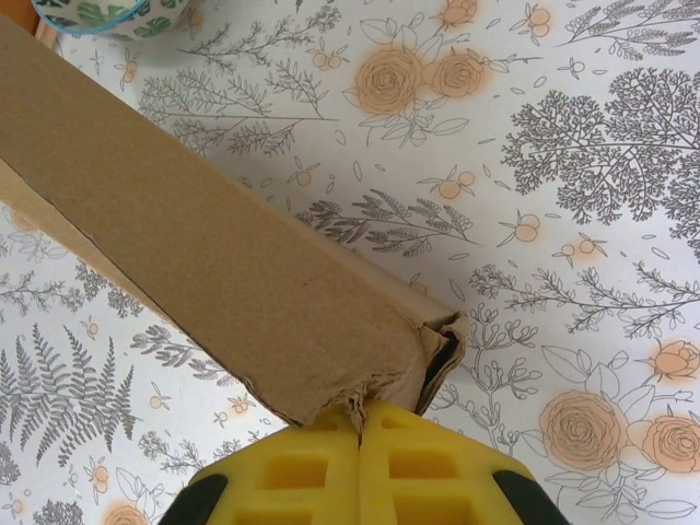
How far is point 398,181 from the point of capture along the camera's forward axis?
0.25m

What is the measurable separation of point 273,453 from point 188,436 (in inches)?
9.42

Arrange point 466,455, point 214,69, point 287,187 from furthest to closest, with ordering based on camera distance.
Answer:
point 214,69
point 287,187
point 466,455

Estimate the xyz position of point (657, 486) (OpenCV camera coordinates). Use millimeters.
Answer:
(146, 107, 202)

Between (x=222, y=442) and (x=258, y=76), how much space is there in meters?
0.24

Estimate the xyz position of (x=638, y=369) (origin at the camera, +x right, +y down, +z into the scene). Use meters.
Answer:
(0.141, 0.053, 0.208)

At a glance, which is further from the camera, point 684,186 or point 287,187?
point 287,187

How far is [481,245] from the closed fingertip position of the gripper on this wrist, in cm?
16.3

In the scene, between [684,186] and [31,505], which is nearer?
[684,186]

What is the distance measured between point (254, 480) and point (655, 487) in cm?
22.5

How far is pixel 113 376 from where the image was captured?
0.970 ft

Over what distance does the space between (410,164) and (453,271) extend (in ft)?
0.22

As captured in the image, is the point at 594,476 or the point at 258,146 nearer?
the point at 594,476

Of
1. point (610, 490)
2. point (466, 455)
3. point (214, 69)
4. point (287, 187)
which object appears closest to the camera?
point (466, 455)

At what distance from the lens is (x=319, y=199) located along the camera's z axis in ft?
0.86

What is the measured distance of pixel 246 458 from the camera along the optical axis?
2.69 inches

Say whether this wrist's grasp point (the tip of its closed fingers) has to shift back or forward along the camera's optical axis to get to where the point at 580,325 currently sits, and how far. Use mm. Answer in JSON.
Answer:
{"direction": "forward", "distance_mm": 124}

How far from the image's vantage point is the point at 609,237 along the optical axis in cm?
21.7

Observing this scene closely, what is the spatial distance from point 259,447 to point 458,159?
0.21 metres

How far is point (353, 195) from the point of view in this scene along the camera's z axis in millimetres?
257

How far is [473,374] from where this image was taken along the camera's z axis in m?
0.23

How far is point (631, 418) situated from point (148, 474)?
29.0 centimetres

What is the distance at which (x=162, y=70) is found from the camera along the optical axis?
0.31 m

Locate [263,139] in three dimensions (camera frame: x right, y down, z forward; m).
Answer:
(-0.059, -0.080, 0.278)

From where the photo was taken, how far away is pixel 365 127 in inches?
10.19

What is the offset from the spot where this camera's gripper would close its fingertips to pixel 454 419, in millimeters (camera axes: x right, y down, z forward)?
(54, 50, 137)

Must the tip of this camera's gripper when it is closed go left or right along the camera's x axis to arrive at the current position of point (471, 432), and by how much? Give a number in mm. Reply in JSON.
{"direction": "right", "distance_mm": 62}
